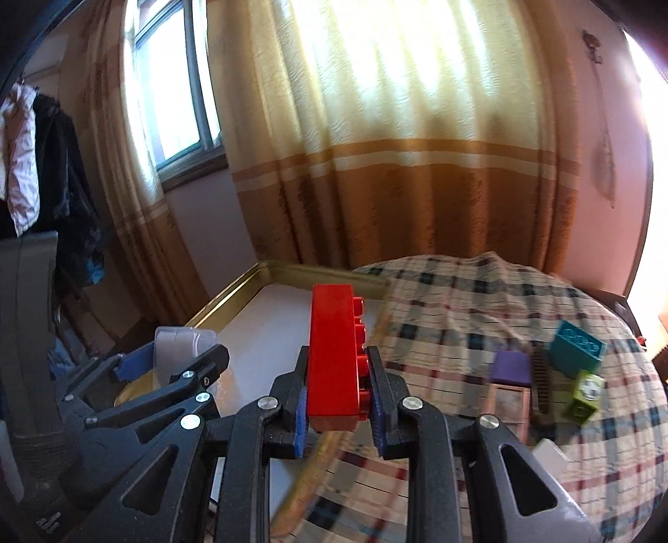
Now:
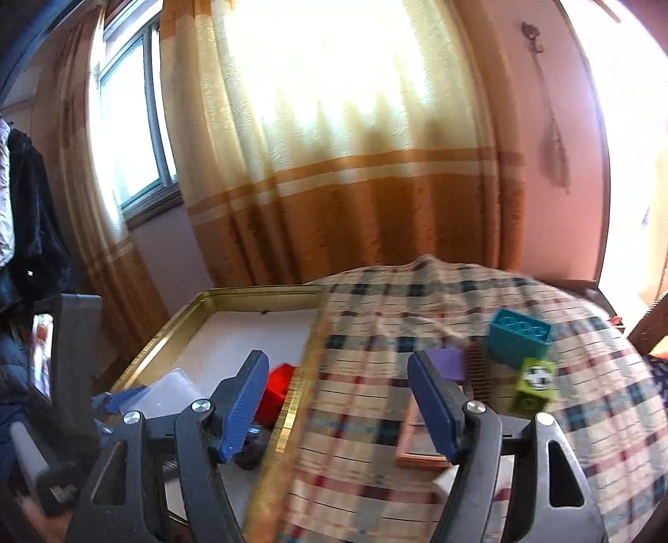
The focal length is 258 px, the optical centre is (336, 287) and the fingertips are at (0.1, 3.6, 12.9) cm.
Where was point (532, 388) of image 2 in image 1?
[585, 398]
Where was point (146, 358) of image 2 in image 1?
[195, 327]
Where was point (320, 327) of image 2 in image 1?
[390, 314]
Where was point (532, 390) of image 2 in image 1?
[585, 400]
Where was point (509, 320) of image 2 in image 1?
[570, 333]
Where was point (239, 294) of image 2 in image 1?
[297, 269]
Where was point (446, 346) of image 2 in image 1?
[511, 348]
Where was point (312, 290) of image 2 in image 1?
[380, 275]
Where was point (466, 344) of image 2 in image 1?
[530, 349]
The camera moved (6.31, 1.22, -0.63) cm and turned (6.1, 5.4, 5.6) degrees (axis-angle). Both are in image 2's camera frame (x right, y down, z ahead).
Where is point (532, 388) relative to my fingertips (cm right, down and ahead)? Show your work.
Match in image 1: (585, 398)
Lens distortion: too large to triangulate
Estimated depth ≈ 14.0 cm
Right of the camera ≈ 14.6 cm
Down from the camera ≈ 7.6 cm
Offset = (right, down, depth) - fingertips = (14.6, 7.6, 14.0) - (0.1, 3.6, 12.9) = (14.5, 4.0, 1.1) cm
Between the fingers? no
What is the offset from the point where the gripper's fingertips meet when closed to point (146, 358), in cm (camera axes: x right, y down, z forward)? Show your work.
Match in image 1: (195, 327)
Lens distortion: too large to triangulate
Estimated depth ≈ 23.5 cm
Right of the camera ≈ -22.6 cm
Down from the camera ≈ 8.4 cm
Offset = (right, down, depth) - fingertips = (-22.6, 8.4, 23.5) - (0.1, 3.6, 12.9) = (-22.7, 4.8, 10.6) cm
Between the fingers? no
